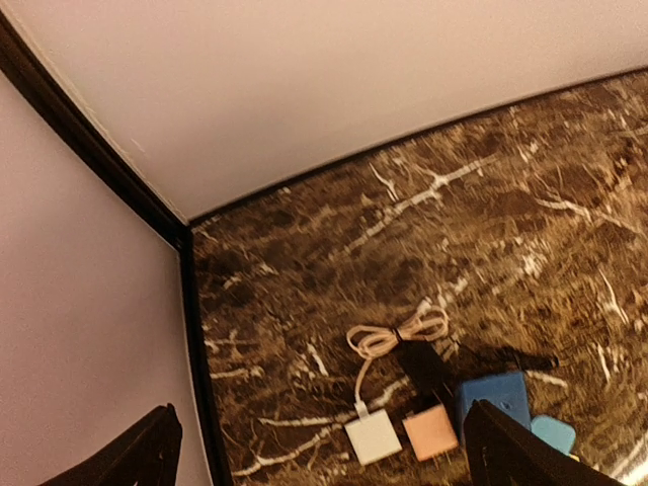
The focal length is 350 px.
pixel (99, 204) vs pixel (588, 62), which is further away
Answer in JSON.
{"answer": "pixel (588, 62)"}
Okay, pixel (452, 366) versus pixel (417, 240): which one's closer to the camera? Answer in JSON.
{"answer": "pixel (452, 366)"}
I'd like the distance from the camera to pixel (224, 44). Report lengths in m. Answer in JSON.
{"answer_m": 0.337}
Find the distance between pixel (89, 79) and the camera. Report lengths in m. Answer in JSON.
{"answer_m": 0.311}
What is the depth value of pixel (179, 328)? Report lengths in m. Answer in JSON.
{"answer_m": 0.453}
